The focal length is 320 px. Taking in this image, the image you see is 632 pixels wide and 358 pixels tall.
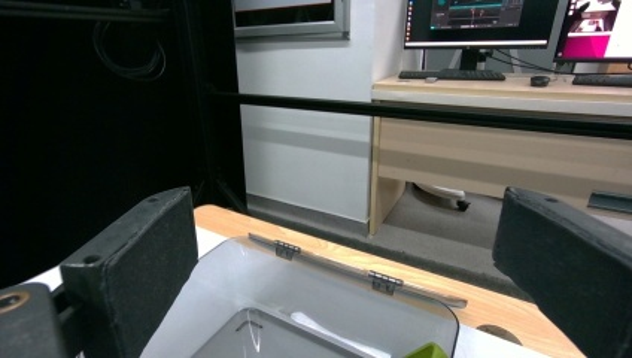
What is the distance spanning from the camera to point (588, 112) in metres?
0.99

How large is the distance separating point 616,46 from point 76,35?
192.2 cm

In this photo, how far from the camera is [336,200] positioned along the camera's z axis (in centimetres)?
163.1

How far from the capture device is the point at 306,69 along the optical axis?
1.42 metres

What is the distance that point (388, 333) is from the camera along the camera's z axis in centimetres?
29.5

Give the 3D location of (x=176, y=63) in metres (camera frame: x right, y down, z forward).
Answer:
(-0.593, -0.499, 1.382)

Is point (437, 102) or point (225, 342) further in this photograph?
point (437, 102)

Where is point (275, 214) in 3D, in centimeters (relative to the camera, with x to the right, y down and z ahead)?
(-22.4, 19.5, 182.6)

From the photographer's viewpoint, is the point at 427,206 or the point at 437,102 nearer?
the point at 437,102

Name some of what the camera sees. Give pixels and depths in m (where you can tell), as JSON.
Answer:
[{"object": "case", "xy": [431, 351]}, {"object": "hinged lid", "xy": [358, 273], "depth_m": 0.287}]

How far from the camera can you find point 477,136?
1.22m

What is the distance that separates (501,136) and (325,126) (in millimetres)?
719

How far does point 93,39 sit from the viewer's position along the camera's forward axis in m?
1.14

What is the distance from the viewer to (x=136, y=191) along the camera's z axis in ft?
4.58

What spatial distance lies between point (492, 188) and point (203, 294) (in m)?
1.25

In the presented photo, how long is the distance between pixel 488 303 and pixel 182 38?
54.40 inches

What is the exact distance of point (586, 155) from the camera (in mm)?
1073

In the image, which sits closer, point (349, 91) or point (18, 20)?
point (18, 20)
